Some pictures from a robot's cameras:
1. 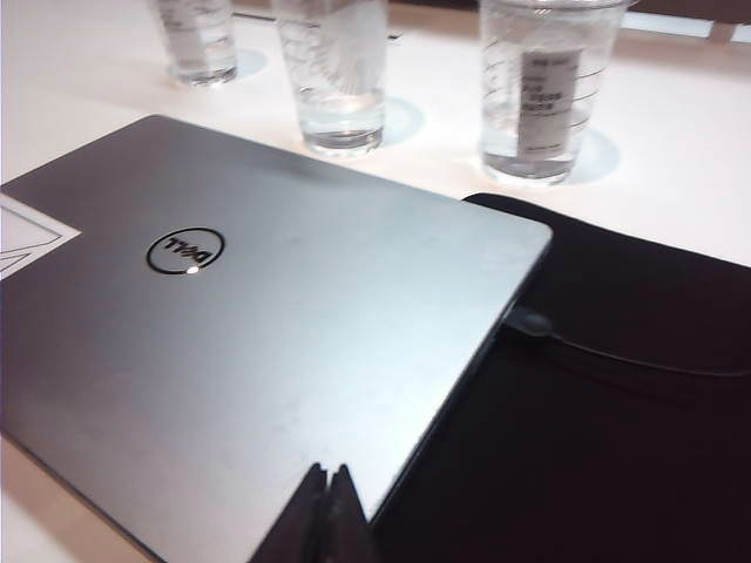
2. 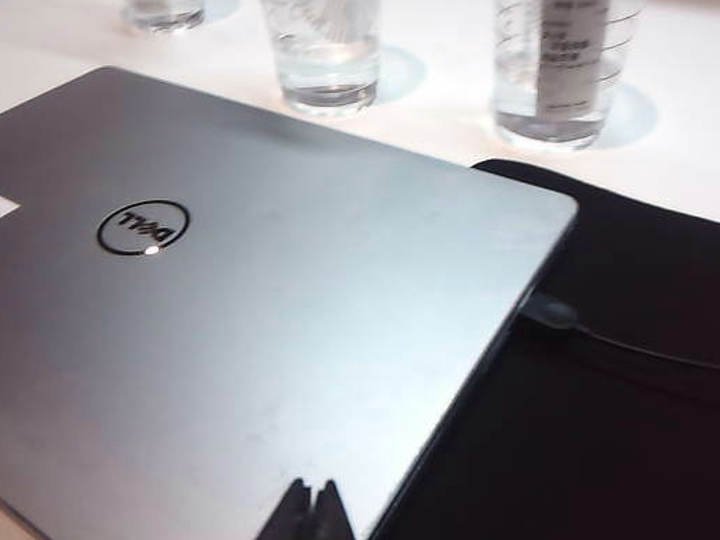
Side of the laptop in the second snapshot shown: left.
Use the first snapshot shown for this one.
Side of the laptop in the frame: left.
